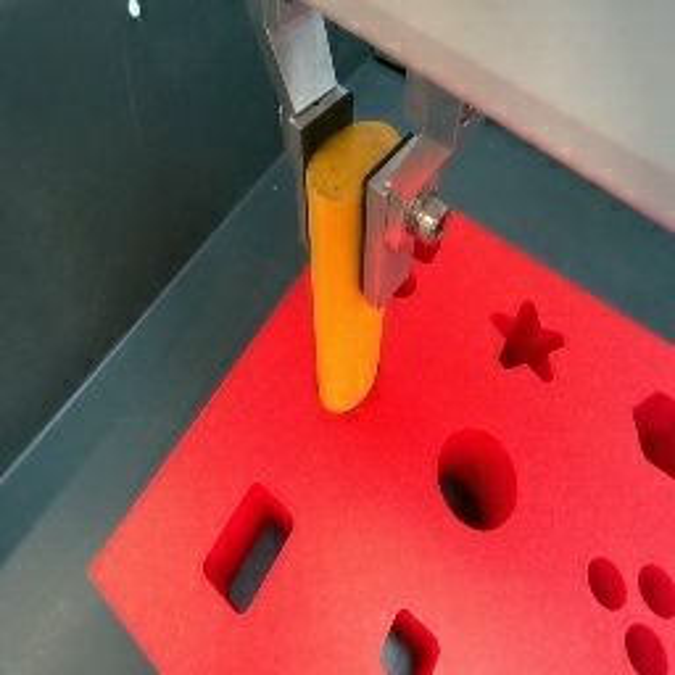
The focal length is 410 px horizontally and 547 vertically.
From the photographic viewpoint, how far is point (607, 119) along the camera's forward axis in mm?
61

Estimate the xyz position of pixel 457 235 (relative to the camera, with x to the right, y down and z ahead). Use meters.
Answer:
(0.076, -0.045, 0.244)

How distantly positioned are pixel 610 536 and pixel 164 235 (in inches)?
11.08

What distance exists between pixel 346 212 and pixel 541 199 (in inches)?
10.75

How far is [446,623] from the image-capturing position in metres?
0.16

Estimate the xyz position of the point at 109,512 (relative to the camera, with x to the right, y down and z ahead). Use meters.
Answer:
(-0.122, 0.073, 0.226)

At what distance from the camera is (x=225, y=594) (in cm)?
19.9

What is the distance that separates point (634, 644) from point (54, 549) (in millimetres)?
274

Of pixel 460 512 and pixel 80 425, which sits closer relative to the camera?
pixel 460 512

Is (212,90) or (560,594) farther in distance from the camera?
(212,90)

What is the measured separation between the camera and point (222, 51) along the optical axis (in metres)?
0.28

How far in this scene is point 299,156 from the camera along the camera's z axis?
0.421 ft

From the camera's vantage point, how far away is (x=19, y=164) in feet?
0.68

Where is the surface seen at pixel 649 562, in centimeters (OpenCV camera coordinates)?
(13.1, 7.0, 16.7)

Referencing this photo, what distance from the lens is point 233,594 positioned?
8.18 inches

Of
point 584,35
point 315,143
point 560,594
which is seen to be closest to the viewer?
point 584,35

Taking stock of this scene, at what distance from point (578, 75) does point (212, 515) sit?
169 mm

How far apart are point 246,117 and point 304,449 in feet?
0.70

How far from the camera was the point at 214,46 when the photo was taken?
277mm

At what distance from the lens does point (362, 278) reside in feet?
0.46

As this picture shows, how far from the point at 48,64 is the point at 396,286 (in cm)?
20.0

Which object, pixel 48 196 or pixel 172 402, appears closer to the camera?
pixel 48 196

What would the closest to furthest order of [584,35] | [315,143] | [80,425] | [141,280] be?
[584,35] → [315,143] → [80,425] → [141,280]
